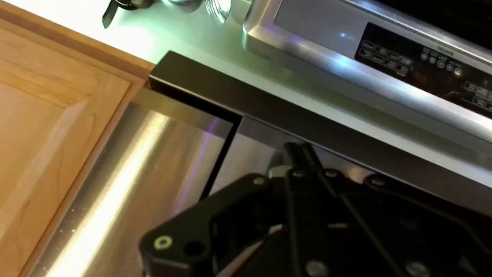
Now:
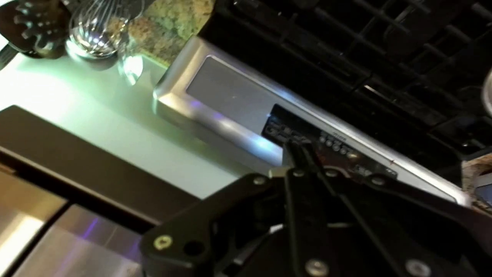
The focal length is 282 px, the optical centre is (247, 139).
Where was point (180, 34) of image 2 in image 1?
out of view
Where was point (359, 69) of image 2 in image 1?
out of view
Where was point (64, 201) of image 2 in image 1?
[229, 124]
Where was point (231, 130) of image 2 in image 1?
[322, 56]
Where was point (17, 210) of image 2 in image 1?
[201, 132]
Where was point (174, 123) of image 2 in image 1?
[264, 56]
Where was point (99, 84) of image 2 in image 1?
[188, 26]
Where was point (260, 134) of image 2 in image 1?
[353, 57]
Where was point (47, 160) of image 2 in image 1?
[208, 93]
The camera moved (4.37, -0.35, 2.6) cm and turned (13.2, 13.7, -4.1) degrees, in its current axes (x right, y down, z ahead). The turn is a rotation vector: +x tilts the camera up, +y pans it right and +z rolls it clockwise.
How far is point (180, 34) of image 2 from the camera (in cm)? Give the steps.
Same point in image 1: out of view, so can't triangulate
Depth ~ 78.4 cm
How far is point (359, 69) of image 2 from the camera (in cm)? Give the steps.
Same point in image 1: out of view, so can't triangulate
Depth ~ 62.1 cm
